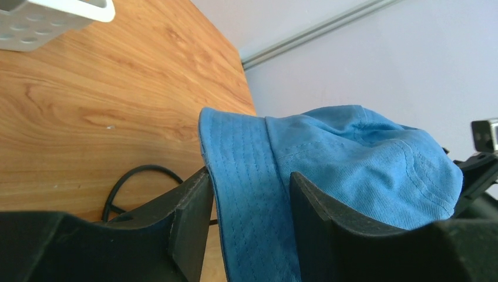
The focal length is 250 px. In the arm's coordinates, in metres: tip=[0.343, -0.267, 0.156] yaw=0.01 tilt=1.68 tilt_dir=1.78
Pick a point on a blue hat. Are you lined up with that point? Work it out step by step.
Blue hat: pixel (374, 161)
Spot straight below the gripper: (252, 175)
Offset right in the picture ≈ 0.029 m
Offset up in the picture ≈ 0.006 m
Picture right, in the arm's axes = (cos(yaw), sin(yaw)) = (cos(0.01), sin(0.01)) = (1.000, 0.010)
Picture up, in the arm's axes = (-sin(yaw), cos(yaw)) = (-0.010, 1.000)
Move = offset right × picture right + offset up × picture up = 0.029 × (1.000, 0.010) + 0.006 × (-0.010, 1.000) = (0.029, 0.006) m
New position = tip + move = (0.343, -0.267) + (0.029, 0.006) = (0.372, -0.261) m
Length of the move = √(0.029² + 0.006²) = 0.030 m
Lined up (within 0.02 m)? 0.030 ≥ 0.02, so no
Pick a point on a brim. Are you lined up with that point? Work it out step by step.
Brim: pixel (251, 194)
Spot straight below the gripper: (252, 175)
Offset right in the picture ≈ 0.000 m
Offset up in the picture ≈ -0.015 m
Picture right, in the arm's axes = (cos(yaw), sin(yaw)) = (cos(0.01), sin(0.01)) = (1.000, 0.010)
Picture up, in the arm's axes = (-sin(yaw), cos(yaw)) = (-0.010, 1.000)
Move = offset right × picture right + offset up × picture up = 0.000 × (1.000, 0.010) + (-0.015) × (-0.010, 1.000) = (0.000, -0.015) m
New position = tip + move = (0.343, -0.267) + (0.000, -0.015) = (0.343, -0.282) m
Length of the move = √(0.000² + (-0.015)²) = 0.015 m
Lined up (within 0.02 m)? 0.015 < 0.02, so yes
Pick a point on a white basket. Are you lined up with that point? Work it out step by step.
White basket: pixel (35, 20)
Spot straight below the gripper: (252, 175)
Offset right in the picture ≈ -0.127 m
Offset up in the picture ≈ 0.062 m
Picture right, in the arm's axes = (cos(yaw), sin(yaw)) = (cos(0.01), sin(0.01)) = (1.000, 0.010)
Picture up, in the arm's axes = (-sin(yaw), cos(yaw)) = (-0.010, 1.000)
Move = offset right × picture right + offset up × picture up = -0.127 × (1.000, 0.010) + 0.062 × (-0.010, 1.000) = (-0.128, 0.061) m
New position = tip + move = (0.343, -0.267) + (-0.128, 0.061) = (0.215, -0.206) m
Length of the move = √((-0.128)² + 0.061²) = 0.142 m
Lined up (within 0.02 m)? 0.142 ≥ 0.02, so no
